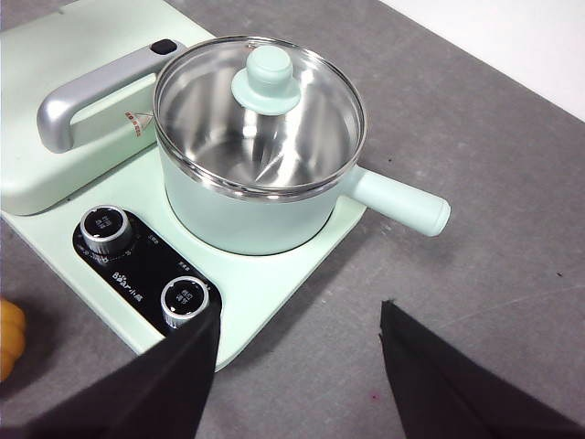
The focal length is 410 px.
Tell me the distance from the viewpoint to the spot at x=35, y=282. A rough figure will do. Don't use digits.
Thirty-five centimetres.

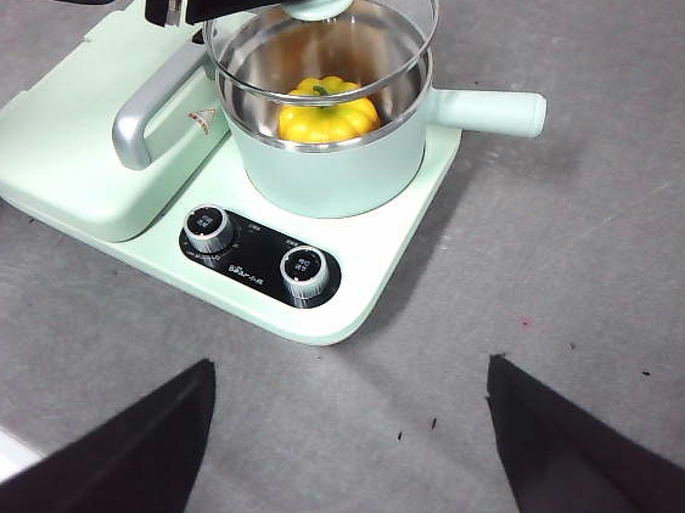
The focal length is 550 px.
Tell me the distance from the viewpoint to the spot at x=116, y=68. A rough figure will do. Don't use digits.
Forty-eight centimetres.

